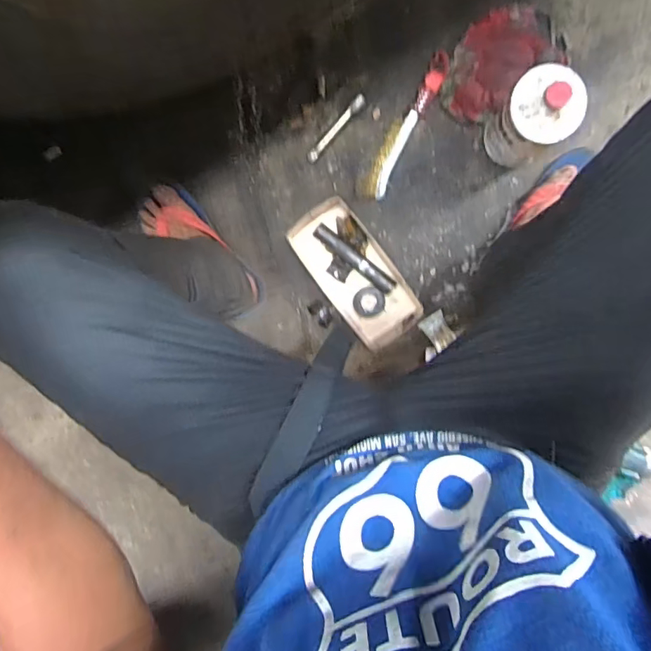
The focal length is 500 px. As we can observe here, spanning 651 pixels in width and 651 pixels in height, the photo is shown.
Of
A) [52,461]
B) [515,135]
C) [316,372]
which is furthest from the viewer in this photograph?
[52,461]

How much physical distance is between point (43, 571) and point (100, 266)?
0.211 meters

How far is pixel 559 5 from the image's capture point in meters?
0.746

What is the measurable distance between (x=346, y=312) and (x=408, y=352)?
0.122 meters

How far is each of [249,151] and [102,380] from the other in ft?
1.743

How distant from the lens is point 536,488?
0.980ft

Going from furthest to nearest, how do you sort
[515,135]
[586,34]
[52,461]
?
1. [52,461]
2. [586,34]
3. [515,135]

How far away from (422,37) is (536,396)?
0.615 m

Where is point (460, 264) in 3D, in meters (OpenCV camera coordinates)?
(0.217, -0.097, 0.809)

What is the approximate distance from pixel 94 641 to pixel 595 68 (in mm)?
915

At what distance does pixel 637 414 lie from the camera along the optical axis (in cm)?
41.1

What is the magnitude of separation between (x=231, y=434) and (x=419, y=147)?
559 mm

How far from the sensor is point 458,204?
31.46 inches

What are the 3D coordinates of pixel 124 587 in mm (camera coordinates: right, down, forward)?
(-146, 189, 365)

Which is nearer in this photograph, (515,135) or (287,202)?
(515,135)

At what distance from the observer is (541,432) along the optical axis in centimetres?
43.6

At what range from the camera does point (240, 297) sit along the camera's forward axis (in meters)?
0.752

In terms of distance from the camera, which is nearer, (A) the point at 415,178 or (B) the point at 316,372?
(B) the point at 316,372

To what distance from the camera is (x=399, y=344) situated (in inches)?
32.42

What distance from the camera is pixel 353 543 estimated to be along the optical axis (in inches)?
13.49

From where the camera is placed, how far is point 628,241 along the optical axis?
35.7cm

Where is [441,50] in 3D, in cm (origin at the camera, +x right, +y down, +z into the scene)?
(17.3, -41.1, 75.6)

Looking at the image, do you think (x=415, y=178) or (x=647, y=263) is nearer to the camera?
(x=647, y=263)
